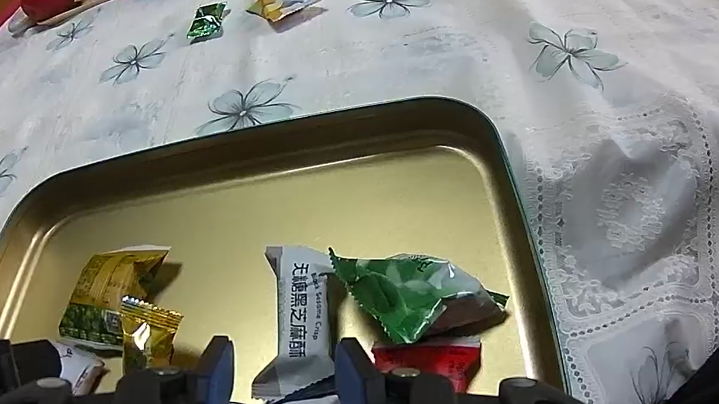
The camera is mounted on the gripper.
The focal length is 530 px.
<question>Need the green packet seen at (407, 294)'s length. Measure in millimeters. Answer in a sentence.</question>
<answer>In real life, the green packet seen at (407, 294) is about 65 millimeters long.</answer>
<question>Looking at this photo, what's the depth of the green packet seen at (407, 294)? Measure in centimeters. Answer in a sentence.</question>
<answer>The depth of the green packet seen at (407, 294) is 21.5 centimeters.</answer>
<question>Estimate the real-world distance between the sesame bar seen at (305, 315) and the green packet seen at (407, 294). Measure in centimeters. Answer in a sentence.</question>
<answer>The real-world distance between the sesame bar seen at (305, 315) and the green packet seen at (407, 294) is approximately 4.5 centimeters.</answer>
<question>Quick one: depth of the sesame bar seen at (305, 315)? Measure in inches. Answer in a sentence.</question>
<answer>The sesame bar seen at (305, 315) appears at a camera distance of 8.9 inches.</answer>
